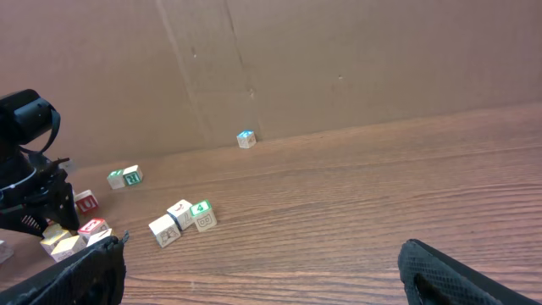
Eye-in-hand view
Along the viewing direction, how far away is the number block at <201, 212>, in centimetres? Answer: 39.6cm
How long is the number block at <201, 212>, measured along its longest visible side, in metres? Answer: 0.040m
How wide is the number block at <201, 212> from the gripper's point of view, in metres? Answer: 0.028m
